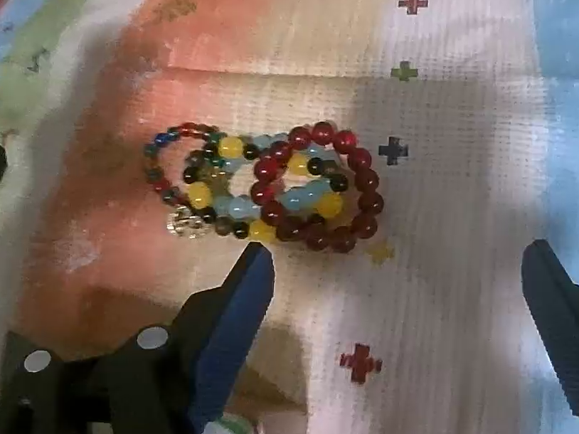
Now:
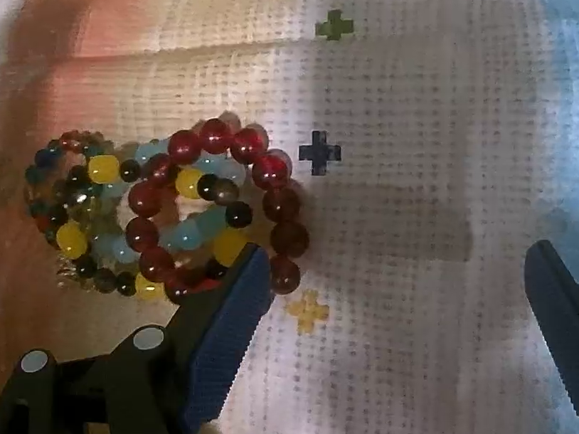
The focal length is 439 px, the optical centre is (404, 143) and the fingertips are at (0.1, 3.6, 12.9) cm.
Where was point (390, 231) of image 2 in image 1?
[439, 201]
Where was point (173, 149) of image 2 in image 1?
[292, 138]
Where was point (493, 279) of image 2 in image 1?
[502, 234]
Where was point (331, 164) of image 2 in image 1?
[401, 158]
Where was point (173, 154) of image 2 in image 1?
[292, 141]
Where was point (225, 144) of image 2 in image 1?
[330, 139]
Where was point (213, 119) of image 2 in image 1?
[321, 122]
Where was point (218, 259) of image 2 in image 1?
[320, 213]
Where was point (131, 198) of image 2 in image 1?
[257, 168]
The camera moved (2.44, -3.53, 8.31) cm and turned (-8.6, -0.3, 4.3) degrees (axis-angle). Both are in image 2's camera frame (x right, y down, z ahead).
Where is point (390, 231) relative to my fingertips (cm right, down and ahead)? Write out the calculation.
Same point in image 1: (439, 201)
Lens distortion: small
Corrected for the turn = (439, 201) rotated by (8.6, 0.3, -4.3) degrees = (443, 132)
Parallax in y = 132 − 231 = -99 px
Pixels from centre = 132 − 143 = -11 px
Depth = (focal length × move down − pixels from centre × move ahead) ÷ parallax = (439 × (-3.53) − (-11) × 8.31) ÷ (-99) = (-1549.67 − (-91.41)) ÷ (-99) = -1458.26 ÷ (-99) = 14.7 cm
Right of the camera = (x − centre x) × depth ÷ focal length = (390 − 404) × 14.7 ÷ 439 = -0.5 cm
Down from the camera = (y − centre y) × depth ÷ focal length = (231 − 143) × 14.7 ÷ 439 = 2.9 cm
From the fingertips = (right, down, depth) − fingertips = (-0.5, 2.9, 14.7) − (0.1, 3.6, 12.9) = (-0.6, -0.7, 1.8) cm
Would closing now pinch that exact spot? no
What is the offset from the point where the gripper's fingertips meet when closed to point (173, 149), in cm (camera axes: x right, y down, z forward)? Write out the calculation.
Same point in image 1: (292, 138)
Lens distortion: too large to triangulate
Depth by eye ≈ 14.8 cm
Right of the camera ≈ -8.7 cm
Down from the camera ≈ 0.2 cm
From the fingertips = (right, down, depth) − fingertips = (-8.7, 0.2, 14.8) − (0.1, 3.6, 12.9) = (-8.8, -3.4, 1.9) cm
Would closing now pinch that exact spot? no
